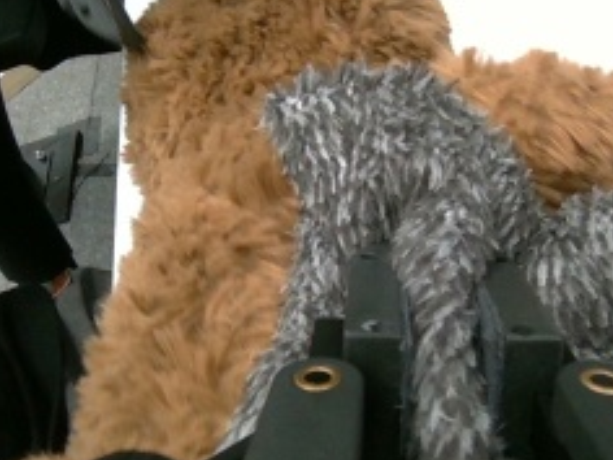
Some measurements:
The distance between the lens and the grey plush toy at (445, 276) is 3 in.
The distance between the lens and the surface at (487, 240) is 4 in.
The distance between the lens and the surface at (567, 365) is 3 in.
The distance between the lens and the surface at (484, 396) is 3 in.
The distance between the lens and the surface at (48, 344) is 15 in.
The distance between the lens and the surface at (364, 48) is 8 in.
